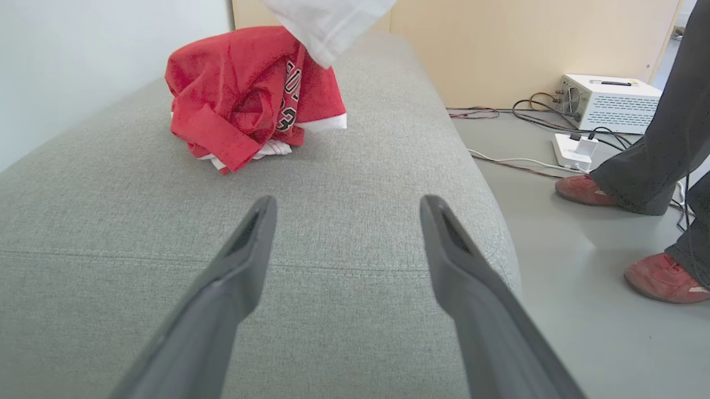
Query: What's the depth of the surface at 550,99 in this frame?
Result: 1436 millimetres
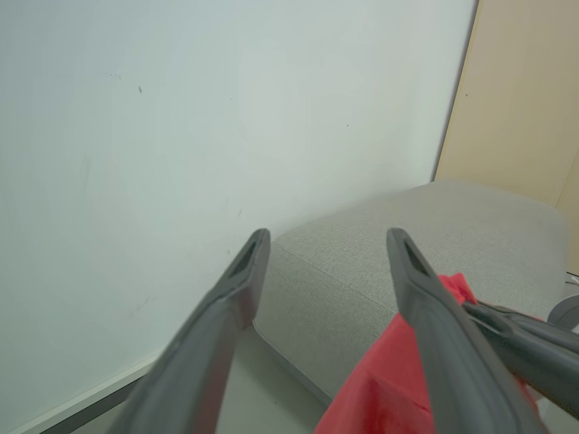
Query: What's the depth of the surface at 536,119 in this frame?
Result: 1052 millimetres
